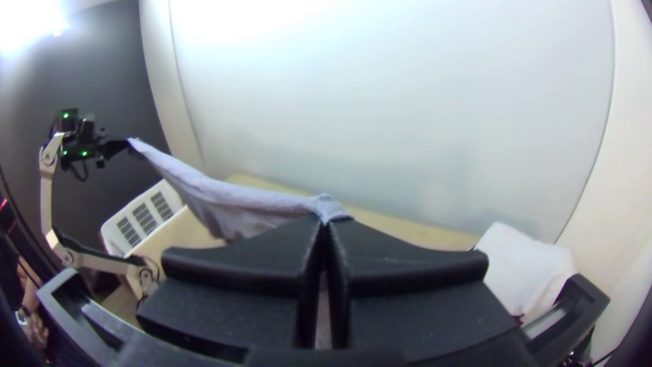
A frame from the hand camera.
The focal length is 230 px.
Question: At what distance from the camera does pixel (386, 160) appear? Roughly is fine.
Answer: Approximately 73cm

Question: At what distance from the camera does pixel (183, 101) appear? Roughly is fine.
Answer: Approximately 117cm

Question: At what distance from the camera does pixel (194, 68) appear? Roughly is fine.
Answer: Approximately 99cm

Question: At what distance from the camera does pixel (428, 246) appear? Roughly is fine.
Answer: Approximately 62cm

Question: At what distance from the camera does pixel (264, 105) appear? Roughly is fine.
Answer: Approximately 87cm

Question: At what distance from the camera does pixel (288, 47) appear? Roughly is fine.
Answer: Approximately 71cm

